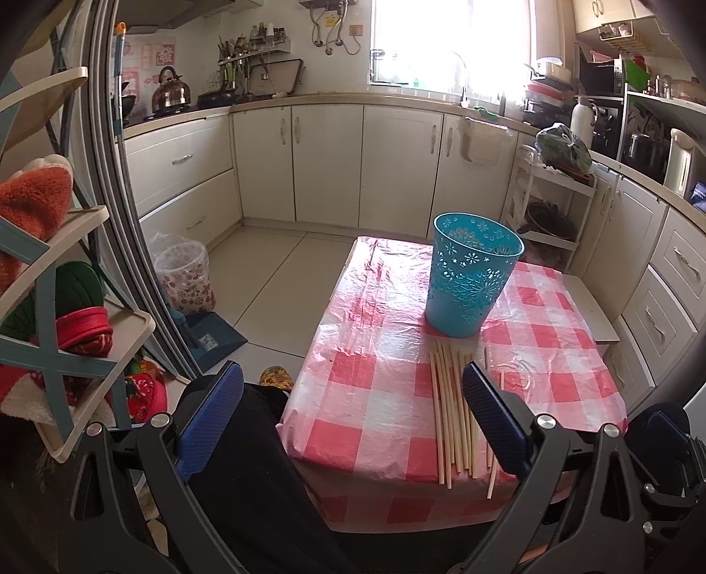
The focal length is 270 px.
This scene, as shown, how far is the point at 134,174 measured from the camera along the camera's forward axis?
2.393ft

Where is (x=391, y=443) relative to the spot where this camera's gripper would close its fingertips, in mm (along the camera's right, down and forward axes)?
(44, 137, 129)

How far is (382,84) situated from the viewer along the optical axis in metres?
1.385

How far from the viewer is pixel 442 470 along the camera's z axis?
22.8 centimetres

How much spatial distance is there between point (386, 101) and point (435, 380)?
3.912ft

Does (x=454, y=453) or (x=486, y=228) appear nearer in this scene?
(x=454, y=453)

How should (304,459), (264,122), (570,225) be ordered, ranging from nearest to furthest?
1. (304,459)
2. (570,225)
3. (264,122)

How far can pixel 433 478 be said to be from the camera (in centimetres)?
22.4

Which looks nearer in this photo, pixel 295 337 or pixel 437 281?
pixel 437 281

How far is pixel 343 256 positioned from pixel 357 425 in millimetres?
1148

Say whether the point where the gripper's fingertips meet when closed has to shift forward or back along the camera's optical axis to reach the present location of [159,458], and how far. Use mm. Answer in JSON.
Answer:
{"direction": "back", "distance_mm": 83}

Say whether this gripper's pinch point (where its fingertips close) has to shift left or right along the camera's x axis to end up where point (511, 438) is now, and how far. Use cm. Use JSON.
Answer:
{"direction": "right", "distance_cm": 5.2}

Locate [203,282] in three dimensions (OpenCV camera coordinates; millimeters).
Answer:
(-564, -16, 930)

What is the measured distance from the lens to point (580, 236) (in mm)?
915

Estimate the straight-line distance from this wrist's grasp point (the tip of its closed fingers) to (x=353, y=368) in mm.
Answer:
227

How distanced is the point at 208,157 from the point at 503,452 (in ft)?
4.970

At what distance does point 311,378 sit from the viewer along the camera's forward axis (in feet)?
1.059

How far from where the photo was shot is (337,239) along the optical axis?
1507 mm

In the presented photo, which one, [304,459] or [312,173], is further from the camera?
[312,173]

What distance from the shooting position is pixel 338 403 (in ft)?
0.988

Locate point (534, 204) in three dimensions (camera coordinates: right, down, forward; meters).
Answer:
(0.885, -0.397, 1.053)

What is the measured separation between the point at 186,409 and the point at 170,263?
41.48 inches

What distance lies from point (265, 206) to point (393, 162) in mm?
780

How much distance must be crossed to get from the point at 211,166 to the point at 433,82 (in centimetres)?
144.3

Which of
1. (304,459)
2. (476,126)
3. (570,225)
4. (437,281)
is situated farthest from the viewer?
(570,225)

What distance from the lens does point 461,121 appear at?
987 mm

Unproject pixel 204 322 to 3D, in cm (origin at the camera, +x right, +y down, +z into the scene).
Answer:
(-57.9, 14.0, 95.4)
